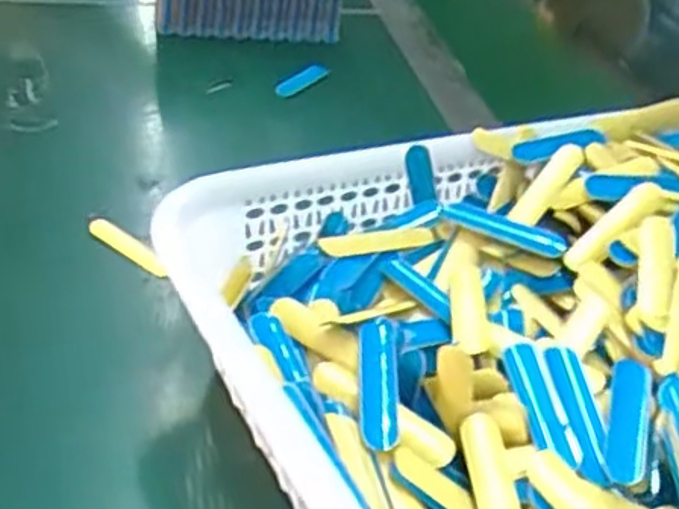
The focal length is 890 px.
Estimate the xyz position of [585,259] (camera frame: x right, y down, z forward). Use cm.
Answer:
(11.5, 0.3, 42.6)

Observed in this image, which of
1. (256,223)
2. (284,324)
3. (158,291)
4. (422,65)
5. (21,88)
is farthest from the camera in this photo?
(422,65)

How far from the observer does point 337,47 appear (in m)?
0.783

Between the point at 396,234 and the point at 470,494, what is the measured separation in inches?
5.81

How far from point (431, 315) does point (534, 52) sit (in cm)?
108.6

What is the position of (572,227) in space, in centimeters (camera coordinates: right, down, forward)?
(11.4, -1.3, 44.7)

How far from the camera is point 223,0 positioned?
2.470 ft

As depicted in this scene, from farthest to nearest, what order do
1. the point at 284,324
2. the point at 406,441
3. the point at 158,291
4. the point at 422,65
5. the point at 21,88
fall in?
1. the point at 422,65
2. the point at 21,88
3. the point at 158,291
4. the point at 284,324
5. the point at 406,441

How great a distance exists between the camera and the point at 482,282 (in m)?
0.420

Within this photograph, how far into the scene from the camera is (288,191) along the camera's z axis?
42.2cm

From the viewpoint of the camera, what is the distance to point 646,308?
383 mm

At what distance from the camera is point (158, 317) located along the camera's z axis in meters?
0.450

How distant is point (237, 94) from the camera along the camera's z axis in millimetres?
678

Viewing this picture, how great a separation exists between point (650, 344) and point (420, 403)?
0.331ft

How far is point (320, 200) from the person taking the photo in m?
0.434

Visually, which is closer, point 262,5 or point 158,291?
point 158,291

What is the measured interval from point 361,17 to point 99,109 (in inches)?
11.36

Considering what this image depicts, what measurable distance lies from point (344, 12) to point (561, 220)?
42.5 centimetres

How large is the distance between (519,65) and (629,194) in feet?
3.338

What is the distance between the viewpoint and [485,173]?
47.6cm

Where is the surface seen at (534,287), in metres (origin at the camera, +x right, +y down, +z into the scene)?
(0.091, 0.016, 0.426)

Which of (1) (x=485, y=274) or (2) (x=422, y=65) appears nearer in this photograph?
(1) (x=485, y=274)

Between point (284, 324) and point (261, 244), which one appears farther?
point (261, 244)
